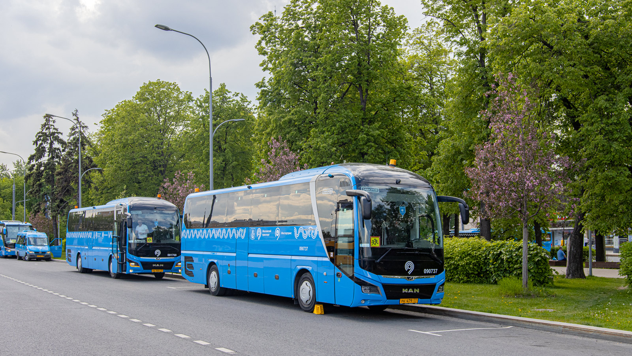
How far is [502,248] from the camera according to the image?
19188 millimetres

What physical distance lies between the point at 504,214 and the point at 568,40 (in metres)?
7.82

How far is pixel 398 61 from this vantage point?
3375cm

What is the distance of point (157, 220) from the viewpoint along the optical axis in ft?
79.7

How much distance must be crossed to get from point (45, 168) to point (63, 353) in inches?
2150

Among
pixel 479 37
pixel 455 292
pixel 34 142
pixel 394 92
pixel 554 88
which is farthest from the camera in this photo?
pixel 34 142

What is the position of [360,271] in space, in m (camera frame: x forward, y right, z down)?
(12.03, 0.94, 2.01)

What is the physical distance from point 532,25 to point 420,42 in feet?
64.5

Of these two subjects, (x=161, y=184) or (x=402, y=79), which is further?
(x=161, y=184)

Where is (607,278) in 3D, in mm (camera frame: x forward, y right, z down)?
(24516, 12732, 4370)

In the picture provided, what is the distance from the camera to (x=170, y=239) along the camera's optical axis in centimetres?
2430

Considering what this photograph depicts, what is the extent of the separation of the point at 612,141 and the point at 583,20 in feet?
16.0

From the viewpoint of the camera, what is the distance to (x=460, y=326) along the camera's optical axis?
37.6 ft

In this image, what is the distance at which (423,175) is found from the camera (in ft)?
104

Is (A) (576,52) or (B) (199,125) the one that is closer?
(A) (576,52)

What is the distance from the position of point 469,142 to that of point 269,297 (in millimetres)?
12906

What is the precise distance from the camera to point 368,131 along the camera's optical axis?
97.9 ft

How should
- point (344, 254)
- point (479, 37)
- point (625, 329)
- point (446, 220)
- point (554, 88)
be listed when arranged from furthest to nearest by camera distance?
point (446, 220) → point (479, 37) → point (554, 88) → point (344, 254) → point (625, 329)

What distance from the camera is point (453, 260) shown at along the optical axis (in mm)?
20453

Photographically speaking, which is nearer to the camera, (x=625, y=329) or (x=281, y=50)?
(x=625, y=329)

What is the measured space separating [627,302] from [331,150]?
654 inches

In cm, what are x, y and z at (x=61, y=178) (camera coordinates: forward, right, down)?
(5512, -2498, 10)

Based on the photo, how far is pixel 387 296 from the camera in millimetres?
12078
